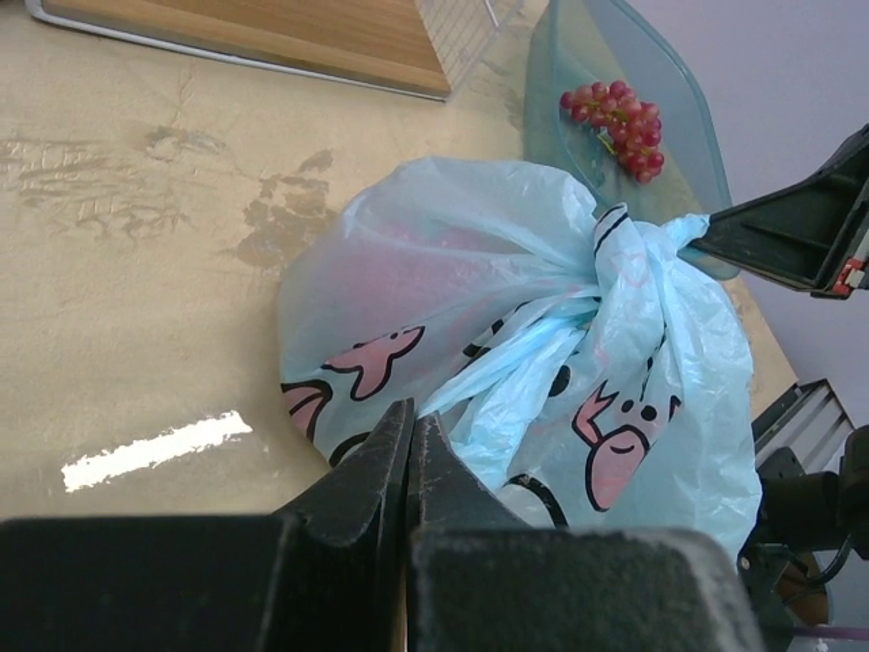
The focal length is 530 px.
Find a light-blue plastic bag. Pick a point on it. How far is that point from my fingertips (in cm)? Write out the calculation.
Where the fingertips would meet: pixel (413, 417), depth ≈ 14.8 cm
Light-blue plastic bag: pixel (577, 356), depth ≈ 18.0 cm
Ahead = object depth − fingertip depth = 18.0 − 14.8 = 3.2 cm
Right of the fingertips ≈ 5.4 cm
Down from the fingertips ≈ -1.5 cm
Straight-line distance = √(ahead² + right² + down²) = √(3.2² + 5.4² + (-1.5)²) = 6.5 cm
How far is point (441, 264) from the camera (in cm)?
21.2
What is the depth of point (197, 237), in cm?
29.5
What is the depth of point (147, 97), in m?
0.312
